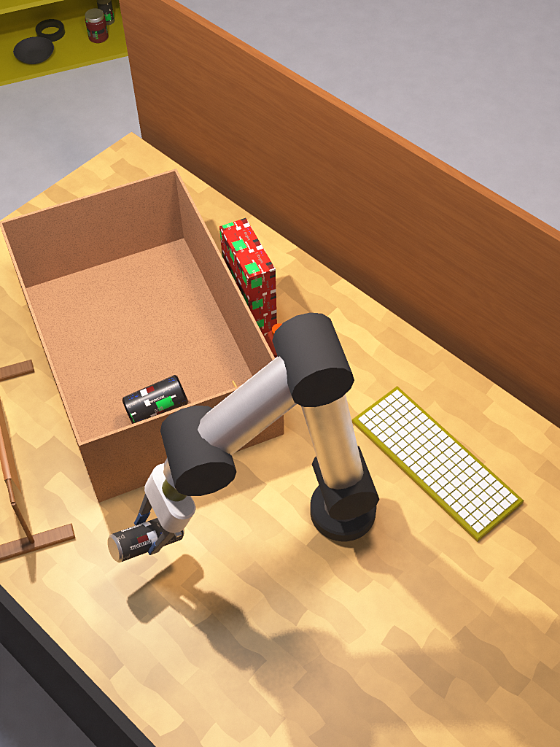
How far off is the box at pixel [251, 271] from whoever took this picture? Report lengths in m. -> 2.07
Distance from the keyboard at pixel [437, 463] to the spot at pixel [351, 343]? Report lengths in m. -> 0.35
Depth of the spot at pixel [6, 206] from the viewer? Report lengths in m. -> 3.40
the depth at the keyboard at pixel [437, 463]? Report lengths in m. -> 2.04
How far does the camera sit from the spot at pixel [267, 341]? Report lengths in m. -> 2.10
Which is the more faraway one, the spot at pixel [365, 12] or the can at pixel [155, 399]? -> spot at pixel [365, 12]
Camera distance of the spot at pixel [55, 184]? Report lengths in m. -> 2.53
